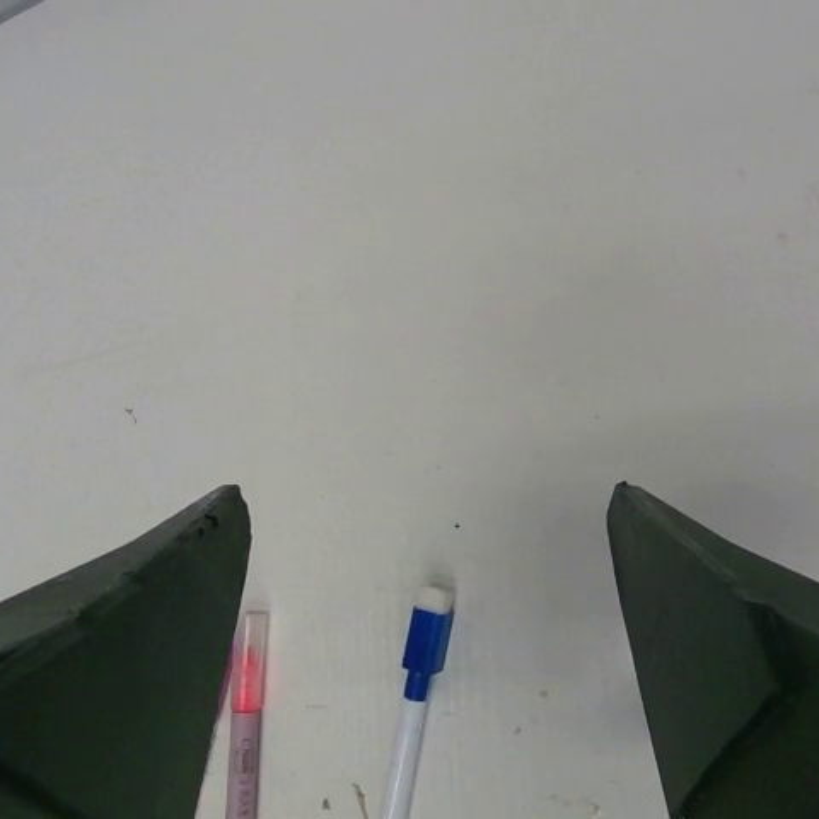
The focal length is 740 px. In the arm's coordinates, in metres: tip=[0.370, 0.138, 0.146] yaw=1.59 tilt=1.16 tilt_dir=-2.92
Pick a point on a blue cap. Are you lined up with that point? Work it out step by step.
Blue cap: pixel (429, 632)
Where the gripper would land if it went straight down: (591, 543)
Error right in the picture ≈ -0.061 m
Error up in the picture ≈ -0.032 m
Picture right, in the arm's axes = (cos(yaw), sin(yaw)) = (cos(1.59), sin(1.59)) = (-0.019, 1.000)
Picture up, in the arm's axes = (-sin(yaw), cos(yaw)) = (-1.000, -0.019)
Move = error right × picture right + error up × picture up = -0.061 × (-0.019, 1.000) + (-0.032) × (-1.000, -0.019) = (0.033, -0.060) m
Goal = tip + move = (0.370, 0.138) + (0.033, -0.060) = (0.403, 0.078) m
Distance to move = √(0.033² + (-0.060)²) = 0.068 m
Lined up (within 0.02 m)? 0.068 ≥ 0.02, so no
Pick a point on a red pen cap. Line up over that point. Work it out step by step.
Red pen cap: pixel (253, 698)
Where the gripper would land if it went straight down: (591, 543)
Error right in the picture ≈ -0.146 m
Error up in the picture ≈ -0.061 m
Picture right, in the arm's axes = (cos(yaw), sin(yaw)) = (cos(1.59), sin(1.59)) = (-0.019, 1.000)
Picture up, in the arm's axes = (-sin(yaw), cos(yaw)) = (-1.000, -0.019)
Move = error right × picture right + error up × picture up = -0.146 × (-0.019, 1.000) + (-0.061) × (-1.000, -0.019) = (0.064, -0.145) m
Goal = tip + move = (0.370, 0.138) + (0.064, -0.145) = (0.434, -0.007) m
Distance to move = √(0.064² + (-0.145)²) = 0.158 m
Lined up before the move (within 0.02 m)? 0.158 ≥ 0.02, so no
